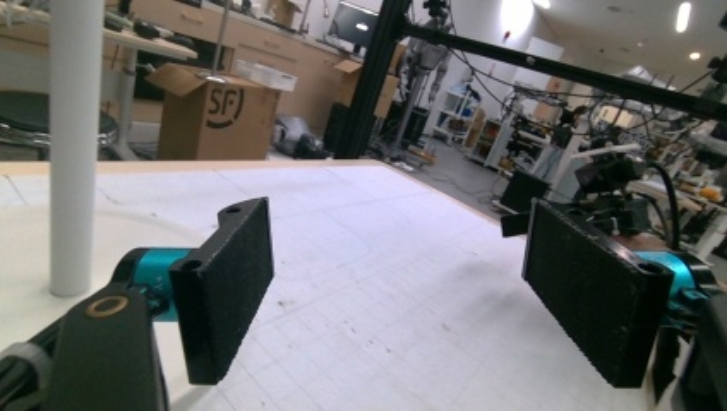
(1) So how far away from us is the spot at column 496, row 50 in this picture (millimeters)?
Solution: 1194 mm.
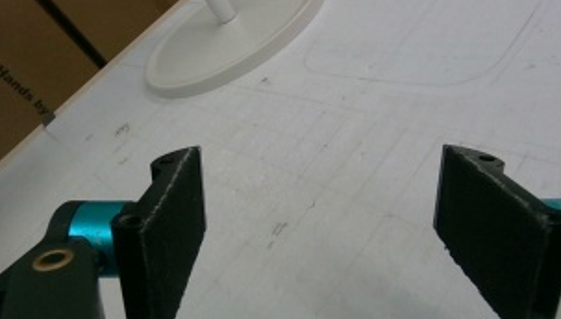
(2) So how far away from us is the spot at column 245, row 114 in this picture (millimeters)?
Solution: 296 mm.
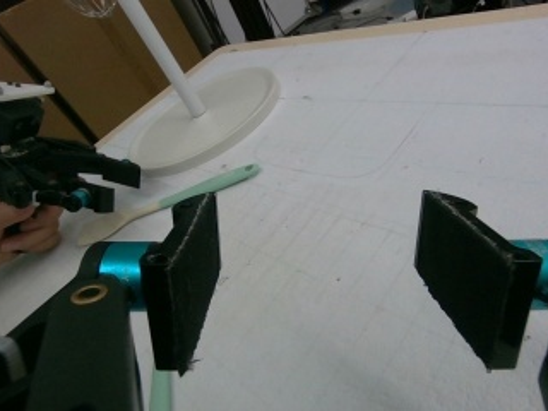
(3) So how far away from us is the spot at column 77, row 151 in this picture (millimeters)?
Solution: 369 mm.
